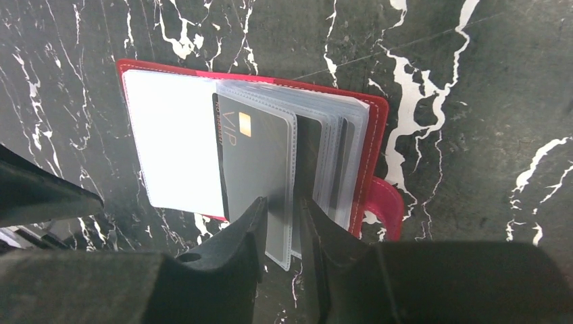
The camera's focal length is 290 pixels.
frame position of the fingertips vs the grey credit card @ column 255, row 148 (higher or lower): lower
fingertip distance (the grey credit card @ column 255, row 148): 2.7 cm
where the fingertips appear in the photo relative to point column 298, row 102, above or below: below
